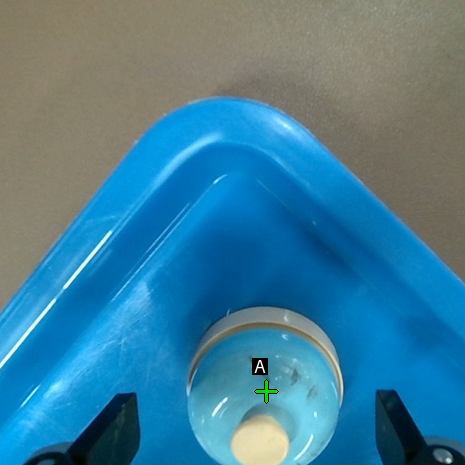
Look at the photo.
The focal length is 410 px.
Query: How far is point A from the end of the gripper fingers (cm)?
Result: 2.8 centimeters
